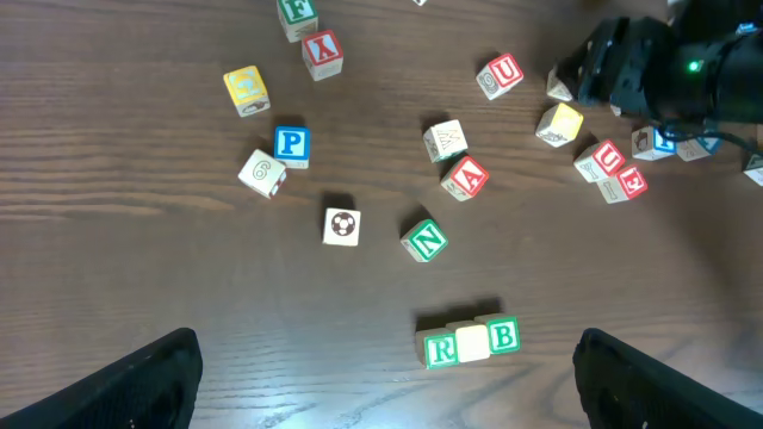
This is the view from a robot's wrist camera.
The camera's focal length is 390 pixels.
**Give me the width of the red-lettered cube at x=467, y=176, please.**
1.5 inches

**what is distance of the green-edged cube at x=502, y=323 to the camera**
Depth: 14.0 inches.

